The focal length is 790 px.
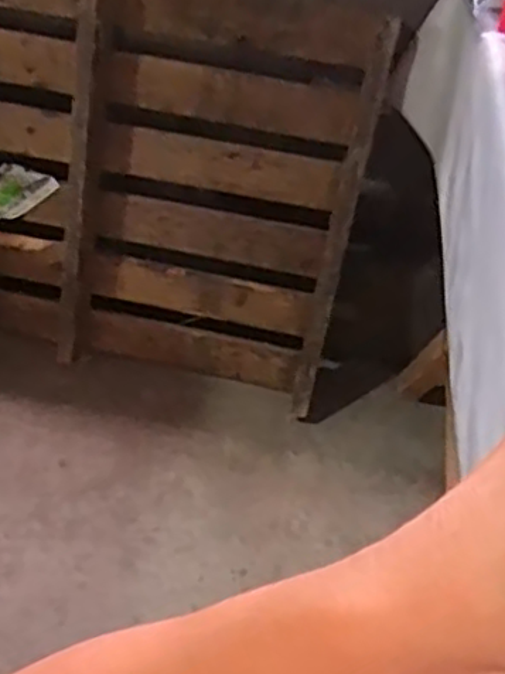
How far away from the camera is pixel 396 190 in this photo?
1.384 metres

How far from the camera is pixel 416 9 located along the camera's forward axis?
123.8 cm

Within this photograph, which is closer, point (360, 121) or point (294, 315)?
point (360, 121)

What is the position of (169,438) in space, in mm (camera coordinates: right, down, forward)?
(-157, 187, 1449)

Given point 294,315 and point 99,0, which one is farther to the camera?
point 294,315

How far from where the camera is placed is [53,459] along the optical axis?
1395 millimetres

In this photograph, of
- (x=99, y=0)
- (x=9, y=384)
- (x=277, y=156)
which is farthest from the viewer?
(x=9, y=384)

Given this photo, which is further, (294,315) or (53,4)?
(294,315)

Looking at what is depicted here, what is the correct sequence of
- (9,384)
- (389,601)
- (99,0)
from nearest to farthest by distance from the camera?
(389,601) → (99,0) → (9,384)

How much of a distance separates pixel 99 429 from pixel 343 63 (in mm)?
783

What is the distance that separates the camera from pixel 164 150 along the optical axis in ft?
4.595

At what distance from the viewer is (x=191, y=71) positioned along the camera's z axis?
1336mm

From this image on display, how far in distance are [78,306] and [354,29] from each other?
717 mm

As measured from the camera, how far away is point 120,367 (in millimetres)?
1583

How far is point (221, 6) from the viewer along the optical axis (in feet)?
4.114

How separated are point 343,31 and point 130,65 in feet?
1.162

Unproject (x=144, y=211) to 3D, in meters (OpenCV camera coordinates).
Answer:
(-0.202, -0.233, 1.461)

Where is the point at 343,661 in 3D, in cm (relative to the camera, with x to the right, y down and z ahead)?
(2.1, 7.5, 18.4)

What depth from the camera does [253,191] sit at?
1.437 meters

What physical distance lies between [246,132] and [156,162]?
17.0 centimetres

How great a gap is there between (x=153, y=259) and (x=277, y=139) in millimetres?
332

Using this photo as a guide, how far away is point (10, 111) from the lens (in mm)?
1397

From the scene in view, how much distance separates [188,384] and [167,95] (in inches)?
22.15
